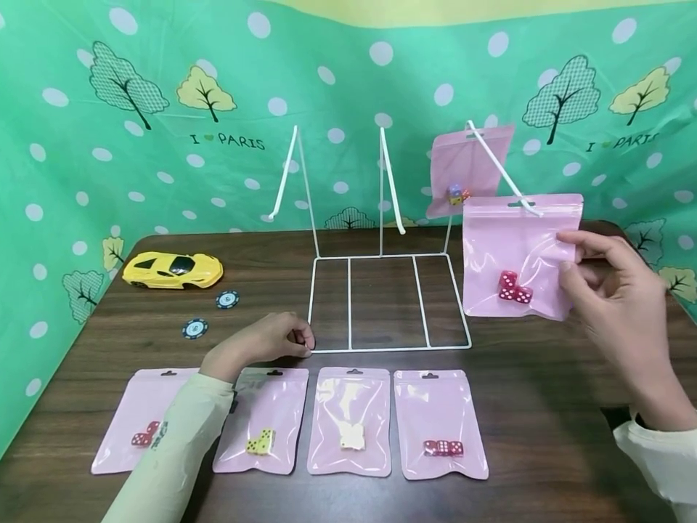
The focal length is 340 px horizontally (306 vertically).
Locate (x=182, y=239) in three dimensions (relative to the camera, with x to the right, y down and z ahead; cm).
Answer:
(-34.9, -5.3, 72.9)

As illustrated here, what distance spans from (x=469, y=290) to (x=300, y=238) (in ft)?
1.41

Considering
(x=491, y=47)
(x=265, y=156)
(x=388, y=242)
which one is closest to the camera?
(x=491, y=47)

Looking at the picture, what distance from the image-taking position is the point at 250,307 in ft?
1.96

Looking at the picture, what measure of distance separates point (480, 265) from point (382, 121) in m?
0.27

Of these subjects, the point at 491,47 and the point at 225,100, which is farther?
the point at 225,100

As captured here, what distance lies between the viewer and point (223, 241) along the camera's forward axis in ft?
2.36

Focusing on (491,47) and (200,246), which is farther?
(200,246)

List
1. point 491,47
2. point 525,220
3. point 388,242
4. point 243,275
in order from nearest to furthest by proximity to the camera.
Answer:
point 525,220, point 491,47, point 243,275, point 388,242

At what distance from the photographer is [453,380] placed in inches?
18.78

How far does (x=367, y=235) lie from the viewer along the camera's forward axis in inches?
27.72

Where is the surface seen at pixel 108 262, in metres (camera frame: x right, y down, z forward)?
(-0.451, 0.003, 0.654)

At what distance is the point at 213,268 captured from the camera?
63.2 cm

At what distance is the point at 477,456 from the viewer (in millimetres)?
400

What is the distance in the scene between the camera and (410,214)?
666 mm

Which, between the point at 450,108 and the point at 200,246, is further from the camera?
the point at 200,246

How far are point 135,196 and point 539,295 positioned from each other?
69.3cm

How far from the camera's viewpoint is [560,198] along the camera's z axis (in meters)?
0.31

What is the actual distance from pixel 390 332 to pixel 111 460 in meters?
0.41

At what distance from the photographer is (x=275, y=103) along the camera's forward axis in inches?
18.74

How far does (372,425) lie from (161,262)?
18.66 inches

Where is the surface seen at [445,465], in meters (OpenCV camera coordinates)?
(0.116, 0.270, 0.399)

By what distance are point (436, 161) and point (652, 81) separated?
0.32 meters
